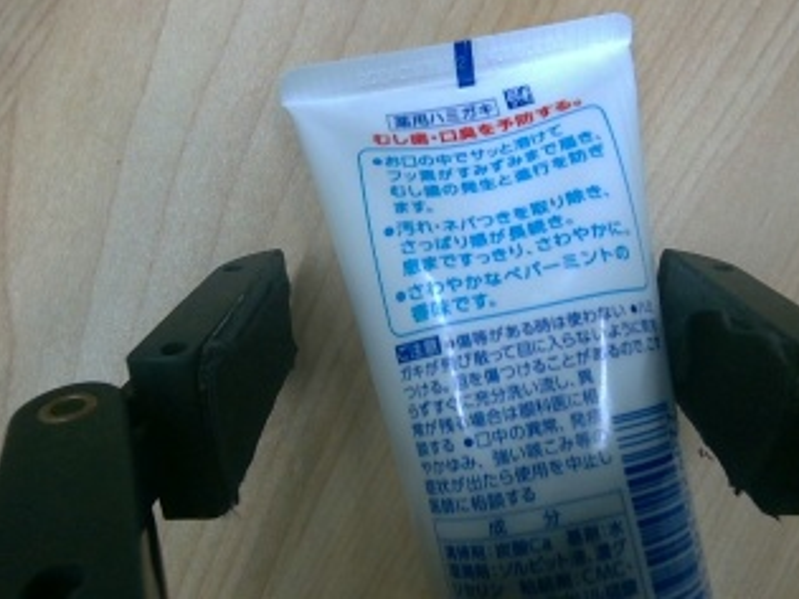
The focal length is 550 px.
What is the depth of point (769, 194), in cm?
10.5
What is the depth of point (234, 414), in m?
0.070
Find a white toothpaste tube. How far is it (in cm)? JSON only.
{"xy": [470, 135], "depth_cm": 8.4}
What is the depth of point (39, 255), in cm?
10.3
